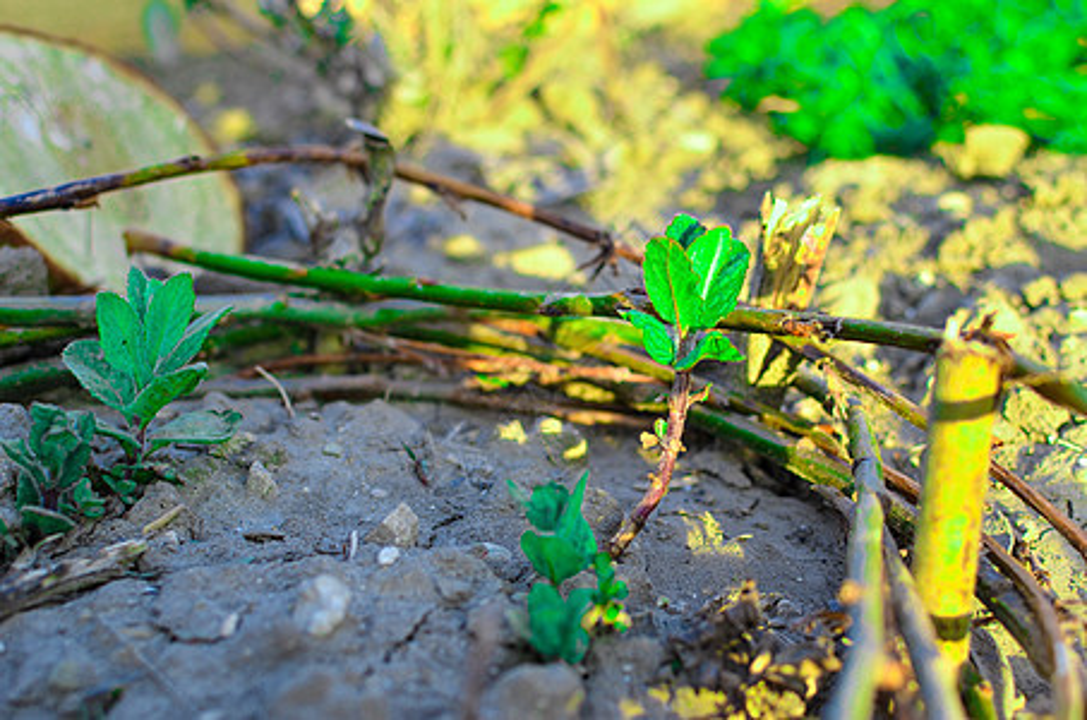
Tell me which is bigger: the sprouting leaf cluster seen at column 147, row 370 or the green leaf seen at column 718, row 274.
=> the sprouting leaf cluster
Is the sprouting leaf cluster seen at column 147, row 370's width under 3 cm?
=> no
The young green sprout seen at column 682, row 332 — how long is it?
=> 10.4 cm
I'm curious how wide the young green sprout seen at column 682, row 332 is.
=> 3.8 cm
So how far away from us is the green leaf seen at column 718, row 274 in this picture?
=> 36.9 cm
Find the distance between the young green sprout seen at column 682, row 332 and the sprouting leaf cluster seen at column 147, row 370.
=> 16.9 cm
